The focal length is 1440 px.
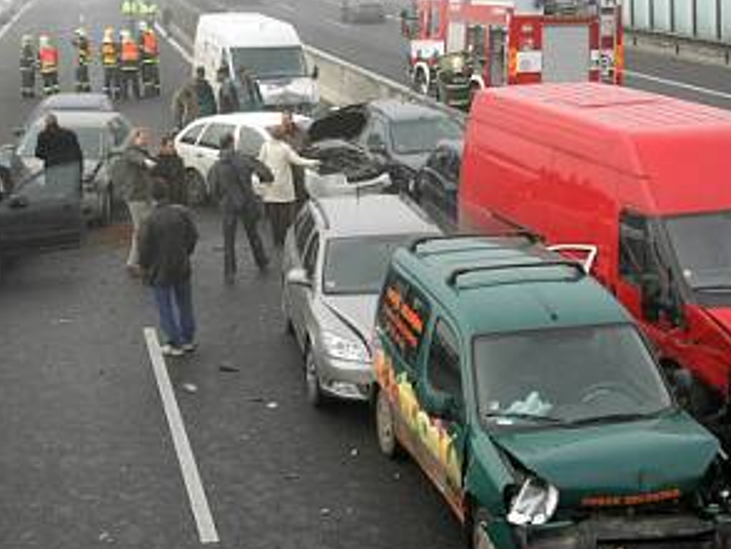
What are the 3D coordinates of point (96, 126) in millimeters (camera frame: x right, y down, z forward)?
(-4231, -2345, 22375)

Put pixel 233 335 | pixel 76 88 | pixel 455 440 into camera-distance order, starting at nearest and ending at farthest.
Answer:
pixel 455 440 < pixel 233 335 < pixel 76 88

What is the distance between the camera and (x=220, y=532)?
9800 millimetres

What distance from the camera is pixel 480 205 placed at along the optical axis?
16.6 metres

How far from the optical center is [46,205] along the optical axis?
18.2 meters

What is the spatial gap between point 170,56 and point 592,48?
1911 cm

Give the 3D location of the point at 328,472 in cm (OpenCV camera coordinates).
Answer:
(-29, 151, 1099)

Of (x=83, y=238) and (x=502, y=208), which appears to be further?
(x=83, y=238)

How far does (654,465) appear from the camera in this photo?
866 centimetres

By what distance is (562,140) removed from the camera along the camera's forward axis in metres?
14.3

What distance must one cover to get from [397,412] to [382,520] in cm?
98

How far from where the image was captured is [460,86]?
32746 millimetres

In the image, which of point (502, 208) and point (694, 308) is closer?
point (694, 308)

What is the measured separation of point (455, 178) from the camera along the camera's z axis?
1972cm

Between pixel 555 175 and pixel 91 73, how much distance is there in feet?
96.9

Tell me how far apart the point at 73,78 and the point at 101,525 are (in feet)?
108

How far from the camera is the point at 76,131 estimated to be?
2216cm

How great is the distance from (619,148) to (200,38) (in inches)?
847

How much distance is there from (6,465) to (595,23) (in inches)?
868

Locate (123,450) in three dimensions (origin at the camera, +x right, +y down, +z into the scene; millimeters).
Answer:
(-1942, 1418, 11449)

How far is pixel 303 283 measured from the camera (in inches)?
514

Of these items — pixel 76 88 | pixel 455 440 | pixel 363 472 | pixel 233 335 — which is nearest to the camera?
pixel 455 440
